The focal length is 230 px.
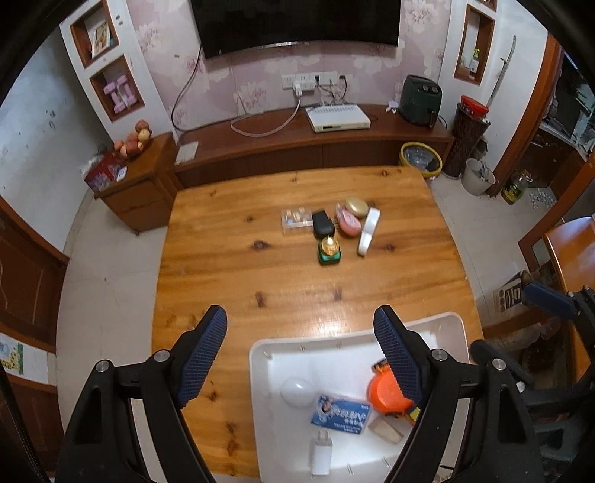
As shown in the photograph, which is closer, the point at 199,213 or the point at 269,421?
the point at 269,421

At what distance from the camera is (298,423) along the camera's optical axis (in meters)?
0.28

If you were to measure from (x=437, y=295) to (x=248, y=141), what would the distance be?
110.8 cm

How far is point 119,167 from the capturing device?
93.2 centimetres

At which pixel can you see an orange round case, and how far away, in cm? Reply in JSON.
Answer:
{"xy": [381, 394], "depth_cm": 26.4}

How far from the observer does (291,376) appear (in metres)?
0.32

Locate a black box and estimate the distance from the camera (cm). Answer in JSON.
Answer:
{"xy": [322, 224], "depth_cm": 43.0}

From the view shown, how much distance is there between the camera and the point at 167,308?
38.7 centimetres

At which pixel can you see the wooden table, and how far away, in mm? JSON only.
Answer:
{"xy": [242, 282], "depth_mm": 407}

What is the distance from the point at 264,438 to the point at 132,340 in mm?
1179

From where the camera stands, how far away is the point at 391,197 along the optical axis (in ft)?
1.59

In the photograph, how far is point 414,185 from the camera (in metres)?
0.50

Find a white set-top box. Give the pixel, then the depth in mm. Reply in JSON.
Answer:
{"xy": [337, 118], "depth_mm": 1078}

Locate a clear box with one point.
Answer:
[296,219]

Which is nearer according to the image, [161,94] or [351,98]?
[161,94]

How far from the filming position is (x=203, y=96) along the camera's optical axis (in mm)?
1054

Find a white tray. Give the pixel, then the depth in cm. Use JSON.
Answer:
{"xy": [456, 327], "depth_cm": 27.2}

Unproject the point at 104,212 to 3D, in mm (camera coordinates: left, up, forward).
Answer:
(1735, 322, 1477)

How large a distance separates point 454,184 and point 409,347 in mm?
1735

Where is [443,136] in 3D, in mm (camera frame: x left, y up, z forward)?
(-887, 686, 1066)

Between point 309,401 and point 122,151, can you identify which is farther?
point 122,151

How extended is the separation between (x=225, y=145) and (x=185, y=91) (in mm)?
474

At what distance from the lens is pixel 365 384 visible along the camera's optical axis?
30.7cm
